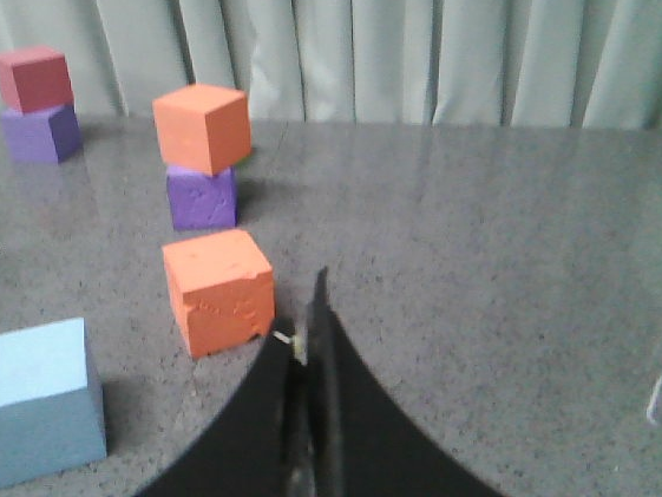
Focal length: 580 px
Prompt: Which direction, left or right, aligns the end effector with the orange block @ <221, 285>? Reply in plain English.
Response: The orange block @ <221, 285> is positioned to the gripper's left.

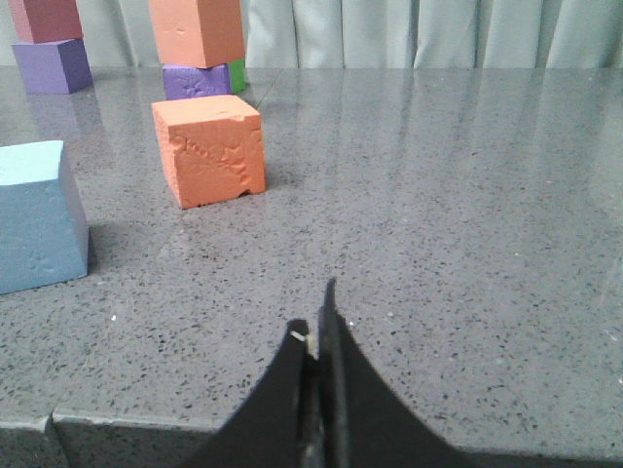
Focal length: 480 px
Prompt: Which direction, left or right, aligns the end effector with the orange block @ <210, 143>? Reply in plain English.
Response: The orange block @ <210, 143> is positioned to the gripper's left.

